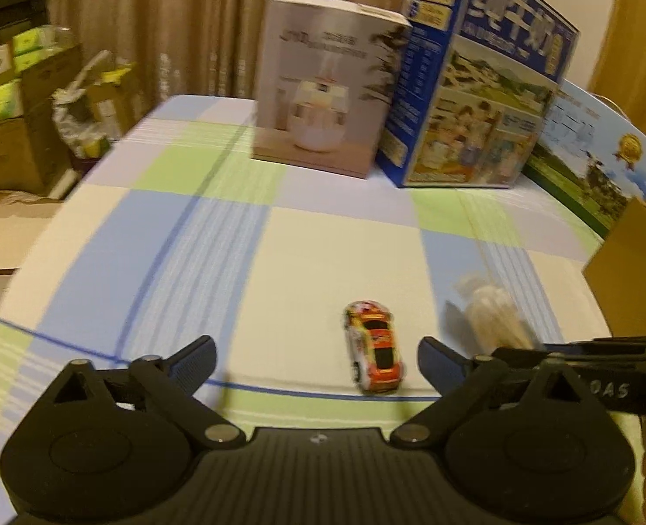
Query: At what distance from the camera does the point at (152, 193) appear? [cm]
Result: 28 cm.
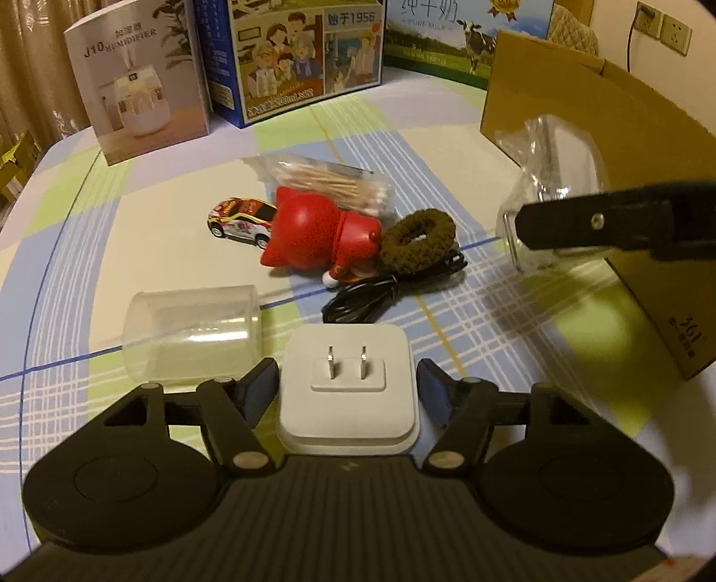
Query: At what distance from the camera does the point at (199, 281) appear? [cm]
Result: 20 cm.
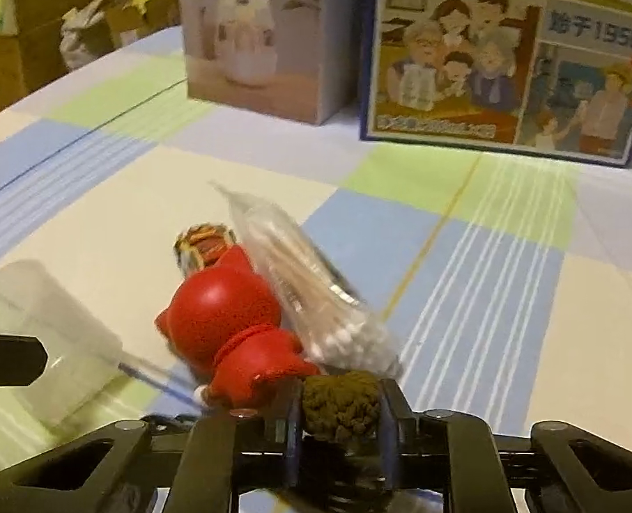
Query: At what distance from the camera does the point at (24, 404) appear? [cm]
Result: 20 cm.
